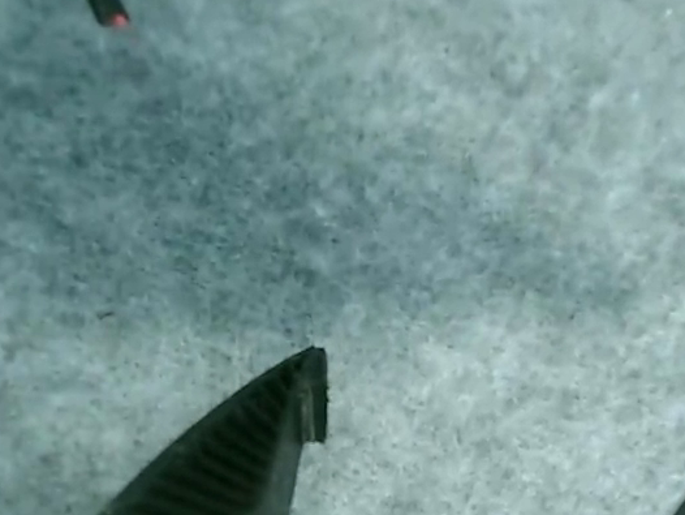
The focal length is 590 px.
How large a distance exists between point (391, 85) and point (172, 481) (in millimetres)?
82

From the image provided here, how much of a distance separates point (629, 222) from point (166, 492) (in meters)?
0.103

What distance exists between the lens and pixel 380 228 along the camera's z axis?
124mm

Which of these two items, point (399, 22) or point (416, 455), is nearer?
point (399, 22)

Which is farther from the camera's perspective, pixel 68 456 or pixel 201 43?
pixel 68 456

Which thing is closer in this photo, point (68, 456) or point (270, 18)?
point (270, 18)

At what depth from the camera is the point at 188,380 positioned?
0.135 m

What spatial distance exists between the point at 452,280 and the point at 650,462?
0.067 m

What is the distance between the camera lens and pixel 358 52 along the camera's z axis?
0.117 metres

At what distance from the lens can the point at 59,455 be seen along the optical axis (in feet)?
0.457

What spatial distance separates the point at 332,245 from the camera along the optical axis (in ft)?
0.413

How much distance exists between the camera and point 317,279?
12.8cm

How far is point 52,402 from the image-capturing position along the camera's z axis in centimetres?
13.7

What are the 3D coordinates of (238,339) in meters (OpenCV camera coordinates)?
(-0.023, 0.018, 0.132)

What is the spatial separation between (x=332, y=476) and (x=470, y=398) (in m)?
0.037

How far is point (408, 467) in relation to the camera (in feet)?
0.453

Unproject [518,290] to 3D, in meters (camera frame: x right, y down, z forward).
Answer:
(0.039, 0.007, 0.127)

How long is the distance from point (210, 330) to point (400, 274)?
0.144ft

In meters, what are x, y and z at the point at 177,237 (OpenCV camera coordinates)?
(-0.035, -0.004, 0.127)

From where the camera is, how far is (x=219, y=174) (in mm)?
124

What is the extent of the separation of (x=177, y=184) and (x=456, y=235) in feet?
0.196
